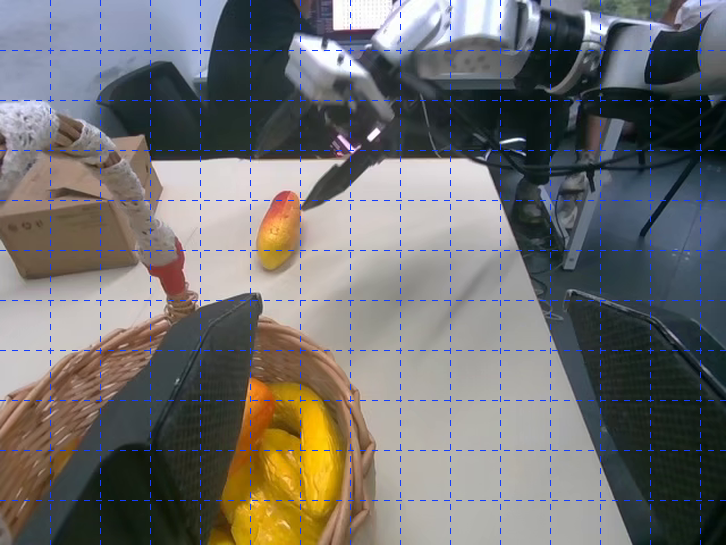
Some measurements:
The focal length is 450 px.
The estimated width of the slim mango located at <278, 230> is 5.0 centimetres.
